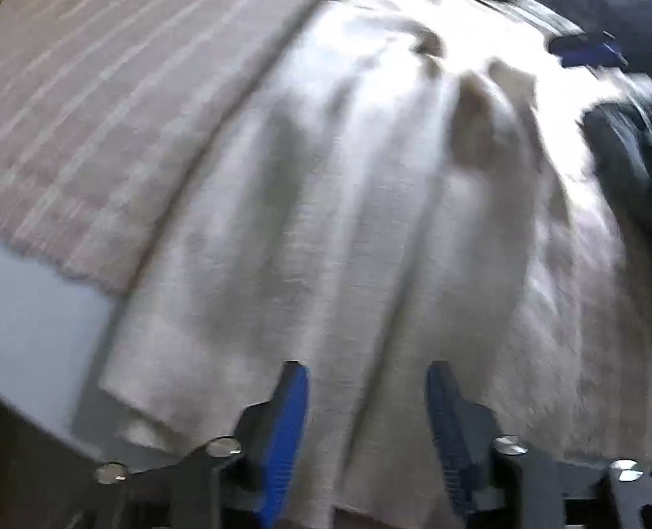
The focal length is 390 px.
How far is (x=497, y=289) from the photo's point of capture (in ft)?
0.704

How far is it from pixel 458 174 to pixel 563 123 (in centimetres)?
20.0

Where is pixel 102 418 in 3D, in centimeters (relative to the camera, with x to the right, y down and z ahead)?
(-10.8, 7.2, 15.4)

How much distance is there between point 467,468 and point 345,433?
0.340ft

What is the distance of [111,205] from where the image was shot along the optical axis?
20.9 centimetres

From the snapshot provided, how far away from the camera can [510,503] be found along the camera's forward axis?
0.057 metres

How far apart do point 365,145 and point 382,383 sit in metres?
0.151

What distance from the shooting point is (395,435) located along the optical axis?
0.552 ft

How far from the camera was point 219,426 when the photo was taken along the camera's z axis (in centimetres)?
15.6

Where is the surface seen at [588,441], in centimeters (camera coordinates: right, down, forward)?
(16.4, 11.5, 19.0)

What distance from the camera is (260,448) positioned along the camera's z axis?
75 millimetres

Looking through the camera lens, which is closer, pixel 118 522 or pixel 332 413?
pixel 118 522

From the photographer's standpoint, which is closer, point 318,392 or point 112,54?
point 318,392

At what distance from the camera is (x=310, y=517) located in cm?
14.4

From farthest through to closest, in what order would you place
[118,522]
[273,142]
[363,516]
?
[273,142], [363,516], [118,522]

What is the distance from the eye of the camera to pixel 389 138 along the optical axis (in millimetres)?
257

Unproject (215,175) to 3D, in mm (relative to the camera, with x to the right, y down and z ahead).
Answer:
(-65, -51, 217)

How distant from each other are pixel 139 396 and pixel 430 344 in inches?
5.70

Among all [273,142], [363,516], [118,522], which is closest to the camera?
[118,522]

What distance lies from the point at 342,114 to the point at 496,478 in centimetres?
24.3

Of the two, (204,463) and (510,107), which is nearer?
(204,463)

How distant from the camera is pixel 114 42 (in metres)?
0.283

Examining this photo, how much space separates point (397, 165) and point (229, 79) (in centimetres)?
16.0
